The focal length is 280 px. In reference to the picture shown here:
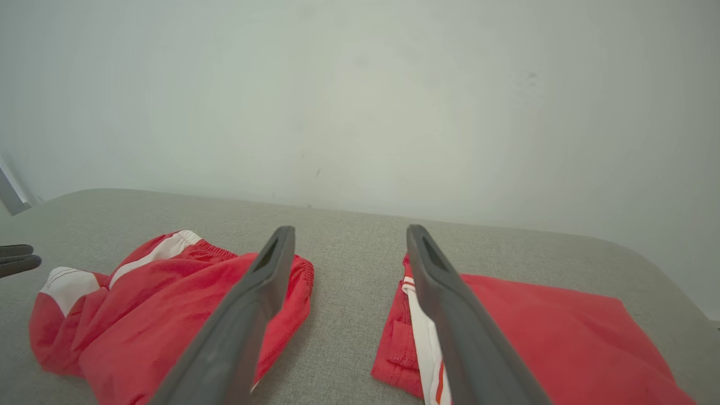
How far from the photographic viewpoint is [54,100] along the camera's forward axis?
0.659 metres

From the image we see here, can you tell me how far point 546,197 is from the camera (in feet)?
1.709

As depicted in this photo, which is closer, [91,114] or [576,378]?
[576,378]

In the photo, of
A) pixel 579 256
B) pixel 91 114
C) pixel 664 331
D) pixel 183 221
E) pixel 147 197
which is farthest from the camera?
pixel 91 114

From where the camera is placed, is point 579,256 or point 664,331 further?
point 579,256

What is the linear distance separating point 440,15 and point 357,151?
0.261 metres

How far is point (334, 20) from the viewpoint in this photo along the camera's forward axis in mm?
464

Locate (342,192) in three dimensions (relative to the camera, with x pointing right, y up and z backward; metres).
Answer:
(-0.039, 0.022, -0.608)

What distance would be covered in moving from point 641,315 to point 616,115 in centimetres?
33.2

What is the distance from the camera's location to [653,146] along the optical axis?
44.5 centimetres

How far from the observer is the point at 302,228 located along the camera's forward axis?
388 mm

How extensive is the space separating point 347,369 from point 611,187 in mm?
554

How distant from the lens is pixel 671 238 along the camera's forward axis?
50.5 centimetres

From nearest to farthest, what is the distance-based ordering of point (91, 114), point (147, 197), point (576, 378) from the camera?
point (576, 378) < point (147, 197) < point (91, 114)

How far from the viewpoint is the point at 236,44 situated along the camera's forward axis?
1.683 feet

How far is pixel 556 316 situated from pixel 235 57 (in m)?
0.615

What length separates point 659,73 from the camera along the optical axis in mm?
401

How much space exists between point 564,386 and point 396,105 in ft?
1.456

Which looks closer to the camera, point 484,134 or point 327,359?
point 327,359

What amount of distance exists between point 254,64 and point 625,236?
2.542ft

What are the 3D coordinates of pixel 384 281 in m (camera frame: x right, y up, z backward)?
(0.025, -0.082, -0.293)

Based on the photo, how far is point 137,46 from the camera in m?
0.552

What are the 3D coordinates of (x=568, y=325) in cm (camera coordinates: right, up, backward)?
(16.4, -9.7, -21.7)
